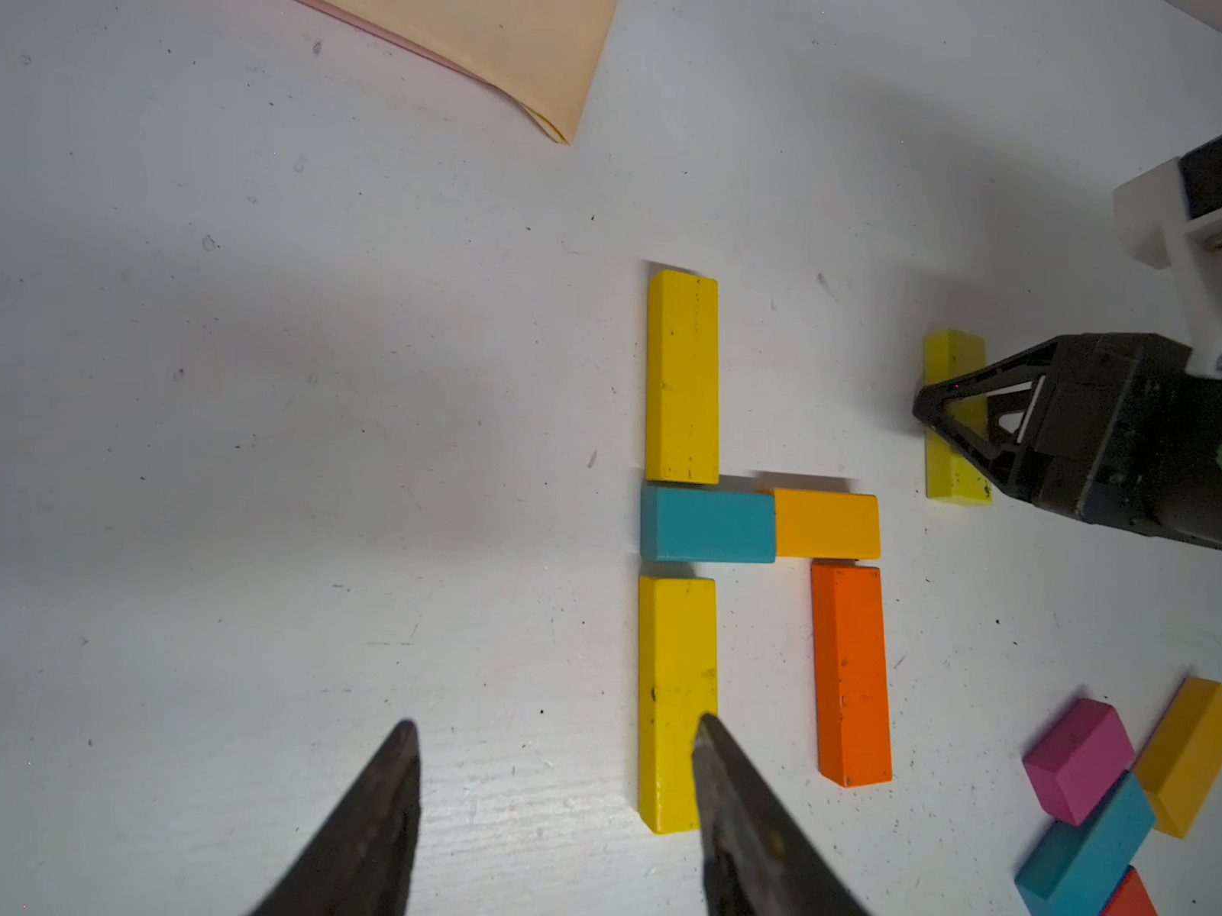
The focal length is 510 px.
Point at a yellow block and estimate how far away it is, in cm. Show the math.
Location: (680, 602)
Endpoints: (638, 705), (717, 705)
Apparent size = 717 - 638 = 79 px
True size: about 3.2 cm
Depth = focal length * true size / apparent size = 510 * 3.2 / 79 = 20.7 cm
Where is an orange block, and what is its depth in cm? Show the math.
Location: (853, 711)
Endpoints: (815, 675), (887, 672)
Apparent size = sqrt((887 - 815)^2 + (675 - 672)^2) = 72 px
True size: about 3.3 cm
Depth = focal length * true size / apparent size = 510 * 3.3 / 72 = 23.4 cm
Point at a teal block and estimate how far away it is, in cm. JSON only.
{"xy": [700, 526], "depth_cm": 22.1}
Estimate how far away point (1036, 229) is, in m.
0.340
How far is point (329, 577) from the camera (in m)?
0.190
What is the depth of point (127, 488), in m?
0.175
